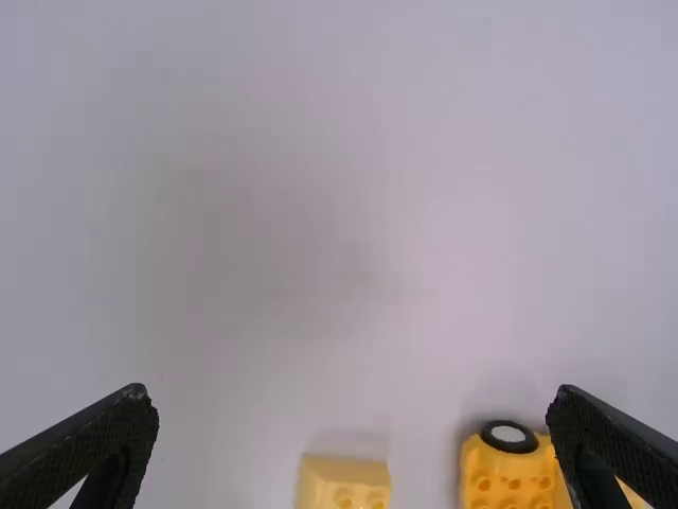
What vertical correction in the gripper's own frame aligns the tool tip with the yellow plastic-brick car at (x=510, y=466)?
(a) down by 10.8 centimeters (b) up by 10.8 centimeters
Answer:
(a) down by 10.8 centimeters
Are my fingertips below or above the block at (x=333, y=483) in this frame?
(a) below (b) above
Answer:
(b) above
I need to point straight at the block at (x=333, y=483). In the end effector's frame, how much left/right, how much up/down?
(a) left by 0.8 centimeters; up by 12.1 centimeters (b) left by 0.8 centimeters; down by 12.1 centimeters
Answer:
(b) left by 0.8 centimeters; down by 12.1 centimeters
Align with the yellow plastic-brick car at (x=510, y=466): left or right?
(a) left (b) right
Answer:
(b) right
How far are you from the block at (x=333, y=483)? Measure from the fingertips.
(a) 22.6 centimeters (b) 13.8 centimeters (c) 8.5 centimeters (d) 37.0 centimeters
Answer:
(b) 13.8 centimeters
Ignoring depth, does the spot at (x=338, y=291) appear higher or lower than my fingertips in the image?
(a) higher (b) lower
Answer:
(a) higher
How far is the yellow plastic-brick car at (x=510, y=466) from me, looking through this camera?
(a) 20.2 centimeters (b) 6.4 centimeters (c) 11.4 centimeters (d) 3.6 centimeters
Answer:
(a) 20.2 centimeters
